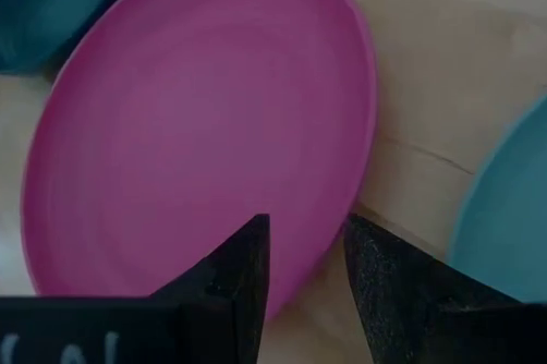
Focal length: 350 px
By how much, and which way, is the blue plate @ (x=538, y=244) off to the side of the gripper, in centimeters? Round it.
Right 7 centimeters.
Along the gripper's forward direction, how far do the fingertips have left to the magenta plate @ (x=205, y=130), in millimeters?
80 millimeters.
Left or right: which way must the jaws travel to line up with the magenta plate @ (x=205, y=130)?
Left.
